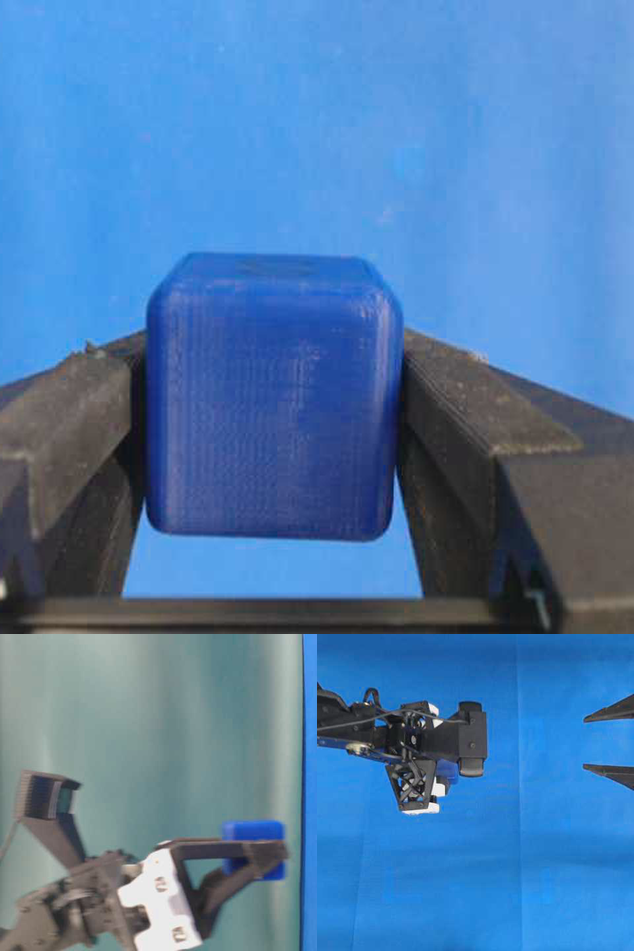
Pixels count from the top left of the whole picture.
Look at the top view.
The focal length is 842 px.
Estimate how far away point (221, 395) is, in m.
0.123
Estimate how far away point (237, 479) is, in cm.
12.4
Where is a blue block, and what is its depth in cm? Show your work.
Pixel: (271, 396)
Edge pixels: (145, 392), (398, 400)
Apparent size = sqrt((398 - 145)^2 + (400 - 392)^2) = 253 px
Physical size: about 3.7 cm
Depth = focal length * physical size / apparent size = 842 * 3.7 / 253 = 12.3 cm
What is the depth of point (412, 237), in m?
0.303
